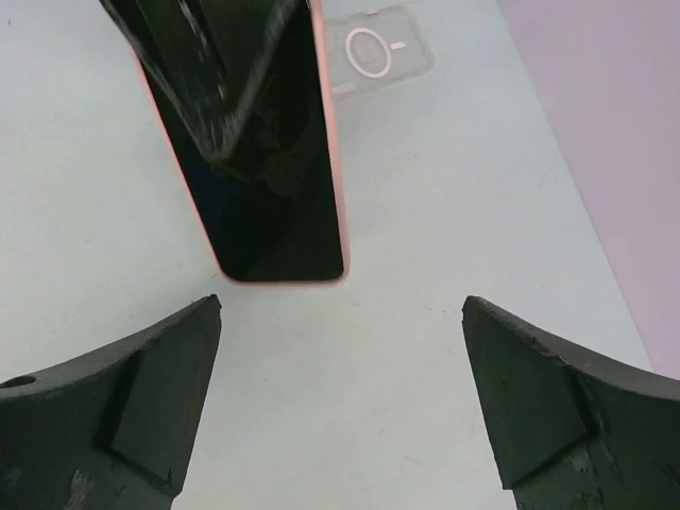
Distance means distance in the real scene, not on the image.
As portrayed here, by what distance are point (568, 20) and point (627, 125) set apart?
0.141 meters

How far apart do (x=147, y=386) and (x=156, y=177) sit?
27.2cm

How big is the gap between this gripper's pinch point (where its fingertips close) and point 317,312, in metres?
0.226

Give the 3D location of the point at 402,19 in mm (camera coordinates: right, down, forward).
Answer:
(64, -265, 460)

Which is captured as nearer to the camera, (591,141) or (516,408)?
(516,408)

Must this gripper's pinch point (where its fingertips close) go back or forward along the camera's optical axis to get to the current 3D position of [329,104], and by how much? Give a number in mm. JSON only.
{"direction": "forward", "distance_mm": 23}

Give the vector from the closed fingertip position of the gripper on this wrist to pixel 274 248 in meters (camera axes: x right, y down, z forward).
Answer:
(-0.036, -0.022, 0.071)

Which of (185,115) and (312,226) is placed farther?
(312,226)

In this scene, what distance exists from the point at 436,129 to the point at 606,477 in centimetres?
43.5

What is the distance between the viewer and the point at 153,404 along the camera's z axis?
3.83 inches

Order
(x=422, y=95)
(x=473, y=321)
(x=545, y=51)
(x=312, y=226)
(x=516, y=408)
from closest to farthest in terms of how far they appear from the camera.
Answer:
(x=516, y=408), (x=473, y=321), (x=312, y=226), (x=422, y=95), (x=545, y=51)

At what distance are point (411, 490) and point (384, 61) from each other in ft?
1.424

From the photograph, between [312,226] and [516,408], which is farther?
[312,226]

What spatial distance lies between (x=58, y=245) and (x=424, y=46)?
16.29 inches

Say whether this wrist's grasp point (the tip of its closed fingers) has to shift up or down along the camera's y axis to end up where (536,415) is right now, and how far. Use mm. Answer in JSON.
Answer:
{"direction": "down", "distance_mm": 19}

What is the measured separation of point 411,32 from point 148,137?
311mm

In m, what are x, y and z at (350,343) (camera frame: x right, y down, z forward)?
(0.005, 0.079, 0.383)

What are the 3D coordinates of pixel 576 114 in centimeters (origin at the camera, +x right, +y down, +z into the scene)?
(29.3, -18.1, 52.1)

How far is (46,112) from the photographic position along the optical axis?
0.982 feet

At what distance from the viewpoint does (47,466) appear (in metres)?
0.064

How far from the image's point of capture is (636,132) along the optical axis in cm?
47.7

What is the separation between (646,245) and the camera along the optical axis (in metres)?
0.524

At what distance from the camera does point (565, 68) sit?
50.6cm

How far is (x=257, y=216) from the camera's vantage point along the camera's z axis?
8.18 inches

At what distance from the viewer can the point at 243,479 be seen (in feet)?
1.073

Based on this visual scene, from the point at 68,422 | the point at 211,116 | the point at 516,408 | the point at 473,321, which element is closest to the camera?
the point at 68,422

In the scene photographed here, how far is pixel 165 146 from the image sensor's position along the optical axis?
1.092ft
